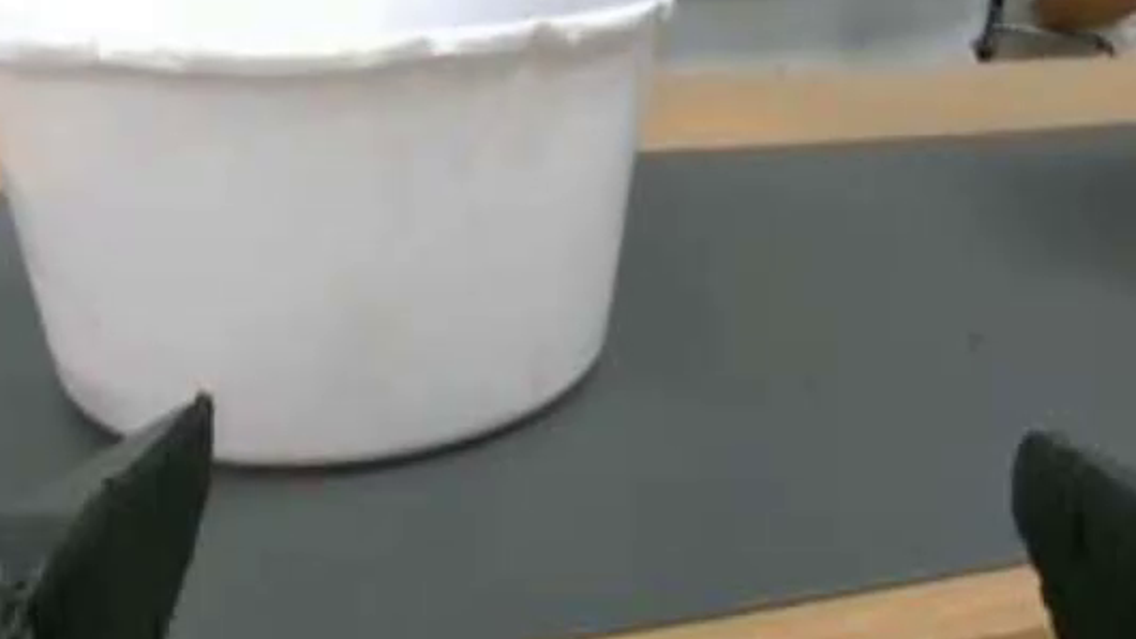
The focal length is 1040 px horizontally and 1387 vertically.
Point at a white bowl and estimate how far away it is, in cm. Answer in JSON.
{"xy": [318, 189], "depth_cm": 27.0}
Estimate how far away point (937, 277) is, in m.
0.464
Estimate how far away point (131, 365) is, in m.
0.300
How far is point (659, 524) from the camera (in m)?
0.297
